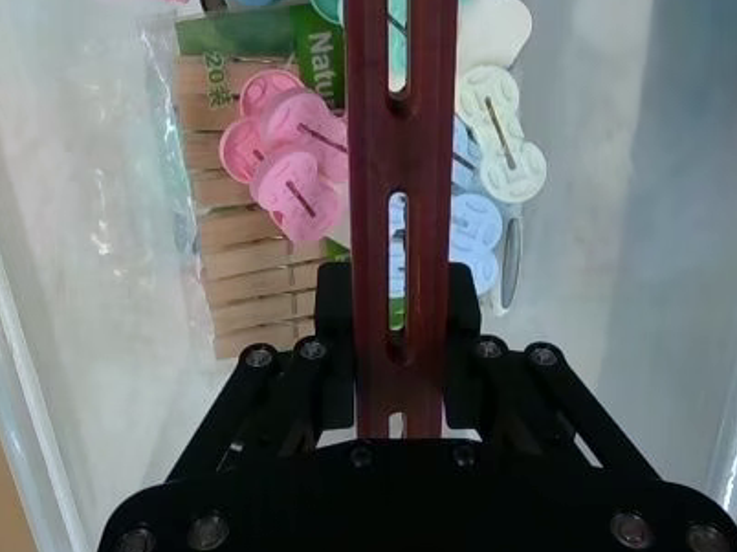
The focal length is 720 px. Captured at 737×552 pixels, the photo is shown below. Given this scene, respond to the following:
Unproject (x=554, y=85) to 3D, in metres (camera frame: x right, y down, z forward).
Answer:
(0.082, -0.084, 0.312)

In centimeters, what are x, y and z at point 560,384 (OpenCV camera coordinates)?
(3.9, 2.2, 15.2)

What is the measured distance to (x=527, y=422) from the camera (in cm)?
14.3

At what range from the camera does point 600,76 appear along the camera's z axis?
0.31 metres

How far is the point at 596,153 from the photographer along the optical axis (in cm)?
32.9

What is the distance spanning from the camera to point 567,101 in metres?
0.32

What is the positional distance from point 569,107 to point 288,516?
253mm

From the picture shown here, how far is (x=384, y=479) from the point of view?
0.12 meters

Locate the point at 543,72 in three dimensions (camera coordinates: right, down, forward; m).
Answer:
(0.076, -0.089, 0.309)

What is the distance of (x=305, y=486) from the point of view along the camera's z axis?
0.12 meters

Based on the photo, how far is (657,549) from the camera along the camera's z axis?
0.366ft

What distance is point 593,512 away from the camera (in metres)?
0.12

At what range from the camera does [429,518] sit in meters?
0.12
